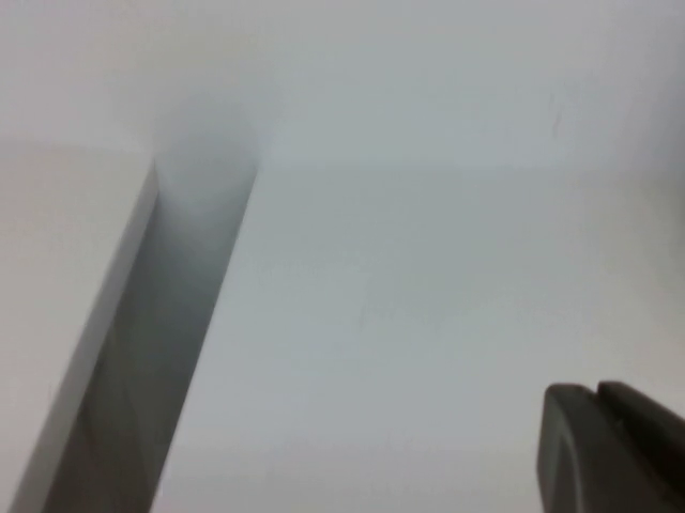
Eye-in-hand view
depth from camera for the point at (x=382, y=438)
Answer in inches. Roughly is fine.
13 in
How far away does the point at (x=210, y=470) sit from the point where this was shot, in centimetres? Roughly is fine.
32 cm
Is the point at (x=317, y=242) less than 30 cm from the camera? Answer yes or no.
no
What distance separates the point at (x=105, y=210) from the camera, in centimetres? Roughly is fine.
50 cm
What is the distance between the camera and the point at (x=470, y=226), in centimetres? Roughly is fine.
51 cm
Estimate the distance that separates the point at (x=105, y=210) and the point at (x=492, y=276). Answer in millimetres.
295 mm
